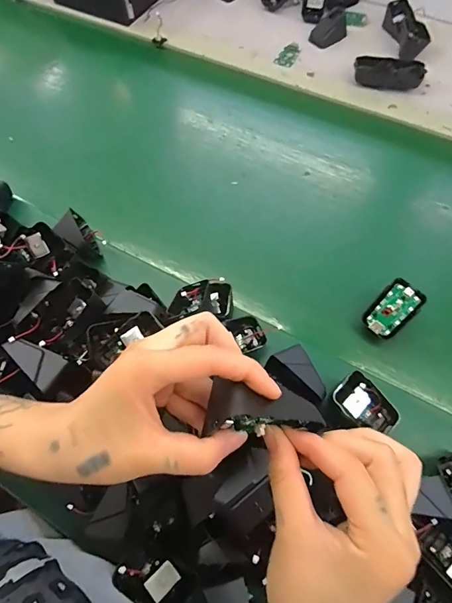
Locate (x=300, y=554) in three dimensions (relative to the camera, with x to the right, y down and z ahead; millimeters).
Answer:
(40, 135, 200)

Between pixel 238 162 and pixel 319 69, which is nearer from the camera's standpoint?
pixel 238 162

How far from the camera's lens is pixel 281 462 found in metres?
0.214

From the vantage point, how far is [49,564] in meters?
0.262

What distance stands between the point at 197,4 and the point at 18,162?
49.7 cm

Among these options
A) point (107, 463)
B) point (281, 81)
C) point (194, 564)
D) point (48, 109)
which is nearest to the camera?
point (107, 463)

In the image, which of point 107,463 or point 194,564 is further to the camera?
point 194,564

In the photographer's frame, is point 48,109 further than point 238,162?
Yes

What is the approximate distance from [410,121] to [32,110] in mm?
727

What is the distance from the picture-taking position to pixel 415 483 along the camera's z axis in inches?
8.65

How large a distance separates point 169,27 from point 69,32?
200mm

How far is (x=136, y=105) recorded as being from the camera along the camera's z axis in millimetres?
750

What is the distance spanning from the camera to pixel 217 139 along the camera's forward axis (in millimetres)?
604

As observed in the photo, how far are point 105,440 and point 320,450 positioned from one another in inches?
4.64

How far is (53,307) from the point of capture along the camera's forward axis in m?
0.414

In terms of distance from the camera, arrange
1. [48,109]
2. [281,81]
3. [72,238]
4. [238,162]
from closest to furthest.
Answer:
[72,238] → [238,162] → [281,81] → [48,109]

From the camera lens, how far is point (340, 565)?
0.187m

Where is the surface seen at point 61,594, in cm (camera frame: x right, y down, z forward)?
(-10.5, 18.7, 24.1)

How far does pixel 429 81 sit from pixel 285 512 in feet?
2.374

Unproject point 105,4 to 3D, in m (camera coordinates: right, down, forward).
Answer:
(-0.232, -0.568, 0.722)

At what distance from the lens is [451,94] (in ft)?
2.056

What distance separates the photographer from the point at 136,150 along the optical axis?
79.2cm
